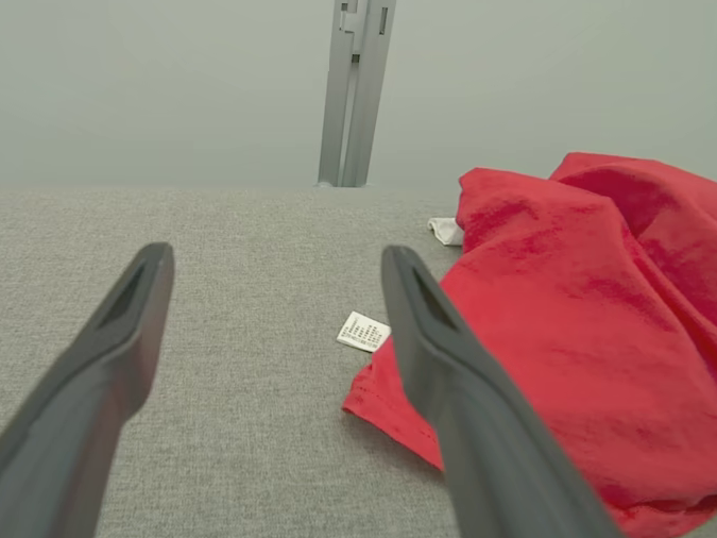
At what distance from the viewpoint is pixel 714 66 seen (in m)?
0.853

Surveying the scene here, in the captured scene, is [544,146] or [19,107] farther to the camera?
[544,146]

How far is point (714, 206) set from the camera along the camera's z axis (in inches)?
12.31

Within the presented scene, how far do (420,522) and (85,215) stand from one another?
319mm

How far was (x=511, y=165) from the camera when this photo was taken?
2.816ft

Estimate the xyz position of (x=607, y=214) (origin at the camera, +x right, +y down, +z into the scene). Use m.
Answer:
(0.136, -0.031, 0.315)

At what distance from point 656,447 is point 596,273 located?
9.2cm

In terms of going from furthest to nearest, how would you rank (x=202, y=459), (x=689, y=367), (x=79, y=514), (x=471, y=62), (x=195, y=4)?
(x=471, y=62) → (x=195, y=4) → (x=689, y=367) → (x=202, y=459) → (x=79, y=514)

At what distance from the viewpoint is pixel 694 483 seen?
0.239 m

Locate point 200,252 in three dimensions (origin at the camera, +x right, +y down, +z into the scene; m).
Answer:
(-0.109, -0.011, 0.350)

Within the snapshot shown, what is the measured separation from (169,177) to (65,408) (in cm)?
73.9

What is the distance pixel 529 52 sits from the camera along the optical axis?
76.9 cm

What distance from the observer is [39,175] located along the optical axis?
2.256 ft

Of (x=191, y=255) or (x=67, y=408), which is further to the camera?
(x=191, y=255)

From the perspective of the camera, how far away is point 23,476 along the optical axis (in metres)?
0.056

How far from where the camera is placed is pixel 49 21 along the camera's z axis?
59.2 cm

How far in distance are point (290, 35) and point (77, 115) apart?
319mm

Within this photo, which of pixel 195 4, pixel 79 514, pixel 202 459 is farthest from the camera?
pixel 195 4

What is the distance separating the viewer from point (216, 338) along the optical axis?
0.922 ft

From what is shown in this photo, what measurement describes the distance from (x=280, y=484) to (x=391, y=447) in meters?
0.054

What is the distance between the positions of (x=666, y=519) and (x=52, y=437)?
0.254 metres

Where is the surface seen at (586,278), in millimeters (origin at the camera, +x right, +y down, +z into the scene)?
(120, 4, 305)

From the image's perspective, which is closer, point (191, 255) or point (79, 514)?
point (79, 514)
